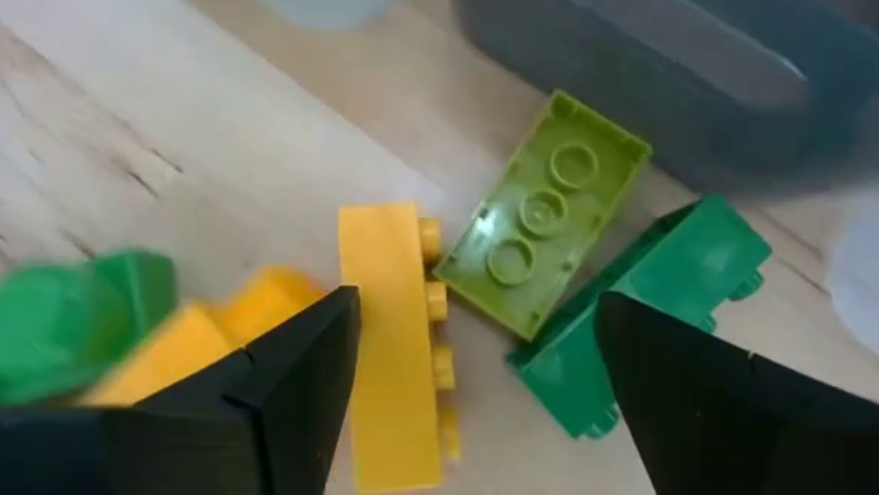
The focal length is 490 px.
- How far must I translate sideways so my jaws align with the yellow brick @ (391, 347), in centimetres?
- Left: 2.0 cm
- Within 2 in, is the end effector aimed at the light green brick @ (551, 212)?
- Yes
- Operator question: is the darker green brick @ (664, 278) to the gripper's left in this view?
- No
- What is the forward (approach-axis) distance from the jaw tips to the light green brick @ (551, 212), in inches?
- 1.2 in
